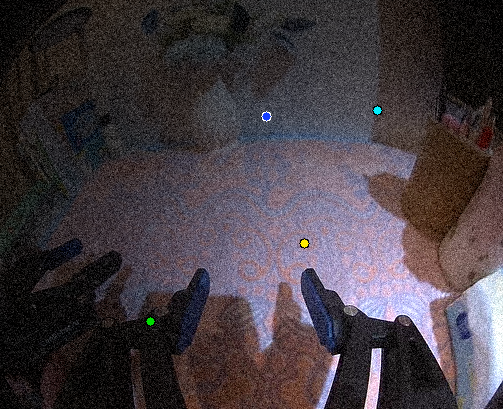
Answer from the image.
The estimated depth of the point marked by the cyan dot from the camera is 279 mm.
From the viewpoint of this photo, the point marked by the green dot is 67 mm away.
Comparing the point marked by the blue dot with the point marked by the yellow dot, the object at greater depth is the point marked by the blue dot.
